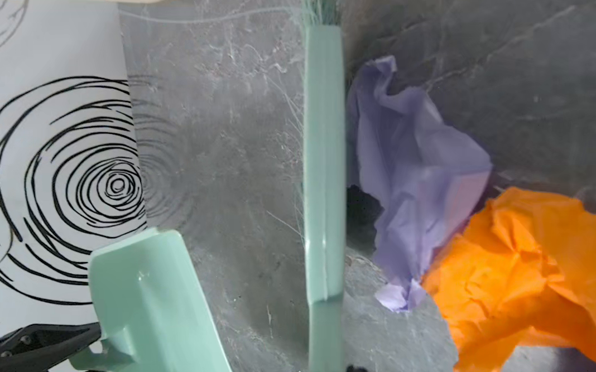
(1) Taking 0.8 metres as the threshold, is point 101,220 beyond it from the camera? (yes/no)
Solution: no
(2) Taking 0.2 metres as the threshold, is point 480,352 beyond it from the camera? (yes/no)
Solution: no
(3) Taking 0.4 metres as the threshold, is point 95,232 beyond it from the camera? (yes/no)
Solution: yes
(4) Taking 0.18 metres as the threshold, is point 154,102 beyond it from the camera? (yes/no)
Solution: yes
